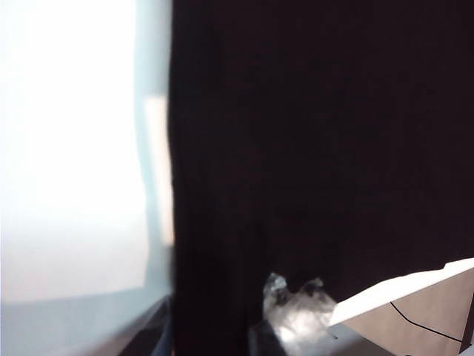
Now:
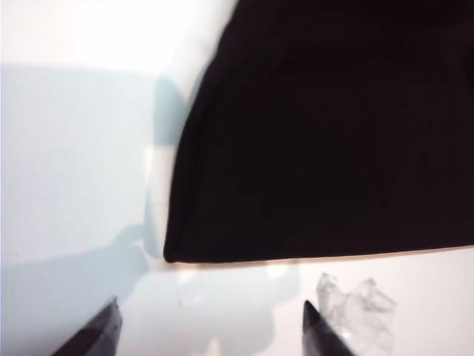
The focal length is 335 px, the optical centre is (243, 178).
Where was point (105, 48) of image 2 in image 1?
out of view
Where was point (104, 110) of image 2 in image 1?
out of view
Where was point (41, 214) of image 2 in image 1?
out of view
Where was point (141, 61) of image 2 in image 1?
out of view
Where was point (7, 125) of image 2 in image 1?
out of view
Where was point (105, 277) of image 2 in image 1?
out of view
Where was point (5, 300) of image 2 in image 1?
out of view
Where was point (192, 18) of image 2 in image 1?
out of view
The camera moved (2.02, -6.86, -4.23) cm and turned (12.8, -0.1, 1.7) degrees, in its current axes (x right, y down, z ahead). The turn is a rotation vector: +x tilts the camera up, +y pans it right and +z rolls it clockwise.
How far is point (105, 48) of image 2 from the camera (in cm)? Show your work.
In image 1: out of view, so can't triangulate
Depth by eye ≈ 12.3 cm
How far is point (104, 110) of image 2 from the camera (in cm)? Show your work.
In image 1: out of view, so can't triangulate
Depth by eye ≈ 12.3 cm
